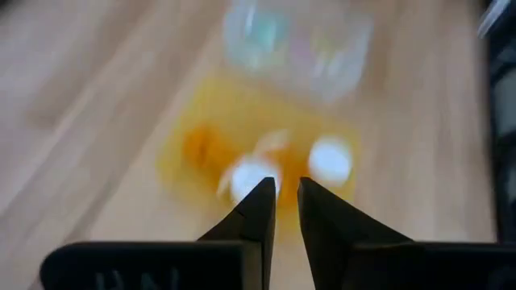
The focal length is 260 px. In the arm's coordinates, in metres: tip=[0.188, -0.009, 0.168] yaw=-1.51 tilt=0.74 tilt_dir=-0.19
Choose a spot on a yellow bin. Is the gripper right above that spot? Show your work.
Yellow bin: pixel (251, 149)
Going straight down, the gripper lands at: (233, 226)
Error right in the picture ≈ 0.017 m
Error up in the picture ≈ 0.087 m
Picture right, in the arm's axes = (cos(yaw), sin(yaw)) = (cos(-1.51), sin(-1.51)) = (0.061, -0.998)
Picture up, in the arm's axes = (-sin(yaw), cos(yaw)) = (0.998, 0.061)
Move = error right * picture right + error up * picture up = 0.017 * (0.061, -0.998) + 0.087 * (0.998, 0.061) = (0.088, -0.012) m
Goal = tip + move = (0.188, -0.009) + (0.088, -0.012) = (0.276, -0.021) m
Distance to move = sqrt(0.088^2 + (-0.012)^2) = 0.089 m
Lined up (within 0.02 m)? 0.089 >= 0.02, so no
